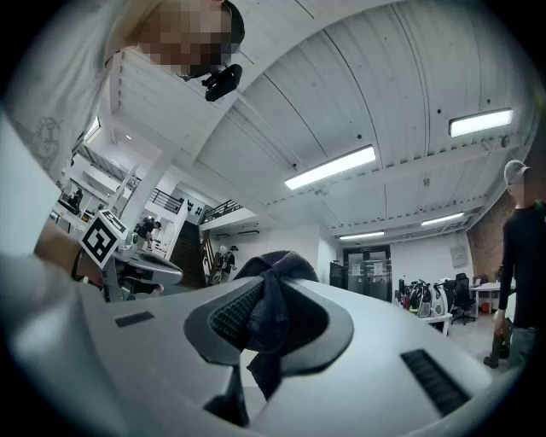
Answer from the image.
Q: Out of the point at column 339, row 128 and the point at column 351, row 256, which one is the farther away?
A: Farther: the point at column 351, row 256
Q: At what distance from the camera does the point at column 384, row 246 appear?
A: That's 4.06 m.
Q: I want to know how far the point at column 378, row 186 is from the point at column 351, row 256.
A: 3.88 m or so.
Q: How far back from the point at column 332, row 214 is the point at column 204, row 236 along the optical axis?
A: Close to 2.81 m.
